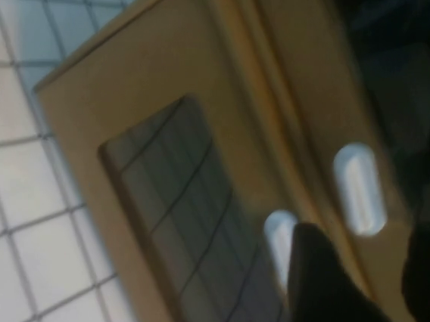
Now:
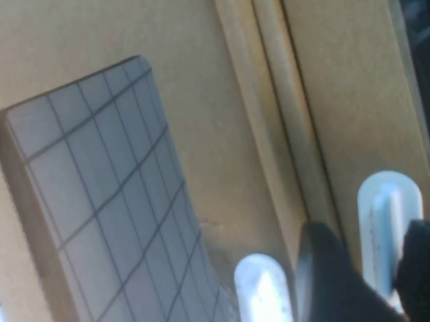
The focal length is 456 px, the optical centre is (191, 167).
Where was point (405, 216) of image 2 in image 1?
[362, 172]
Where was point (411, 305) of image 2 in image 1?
on the gripper
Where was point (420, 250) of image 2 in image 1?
on the gripper
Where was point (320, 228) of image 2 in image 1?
on the gripper
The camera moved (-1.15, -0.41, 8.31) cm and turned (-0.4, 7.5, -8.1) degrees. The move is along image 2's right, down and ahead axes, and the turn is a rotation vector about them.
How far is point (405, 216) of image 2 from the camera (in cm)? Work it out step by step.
In image 1: (362, 172)
Lens distortion: small
With the camera's turn undone = (362, 172) rotated by (0.4, -7.5, 8.1) degrees = (295, 188)
Disparity in x = 295 - 405 = -110 px
Pixels from centre = 295 - 191 = 104 px
Depth = (focal length * move right - pixels from centre * move ahead) / disparity = (456 * (-1.15) - 104 * 8.31) / (-110) = (-524.4 - 864.24) / (-110) = -1388.64 / (-110) = 12.6 cm
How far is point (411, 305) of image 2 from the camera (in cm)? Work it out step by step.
In image 1: it moves with the camera, so can't triangulate
Estimated depth: about 11.5 cm
